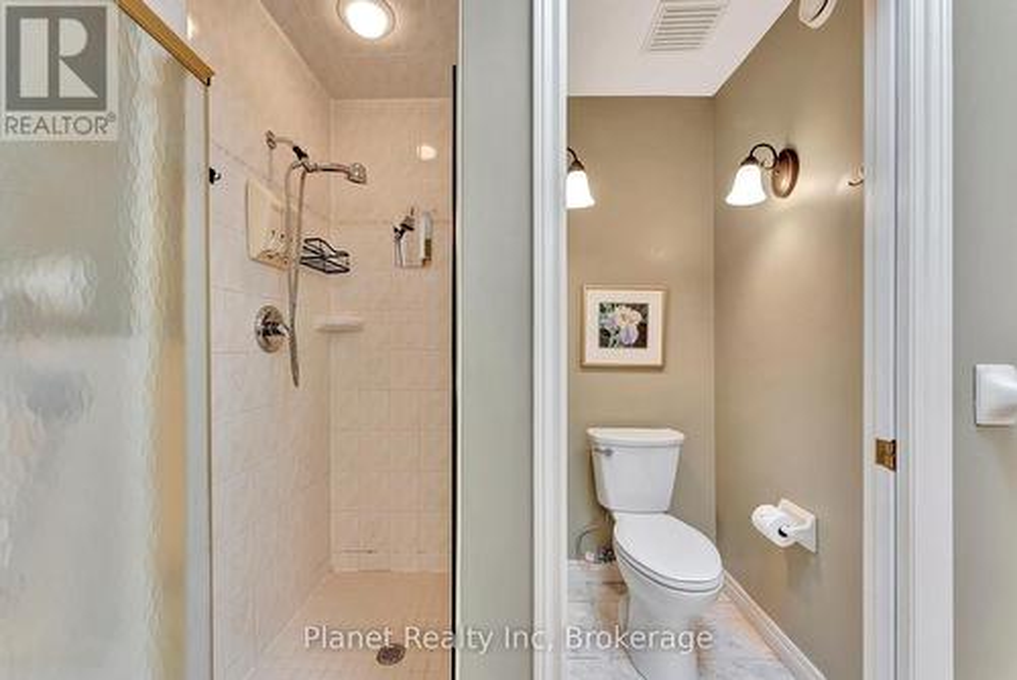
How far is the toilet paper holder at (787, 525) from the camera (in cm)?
157.2
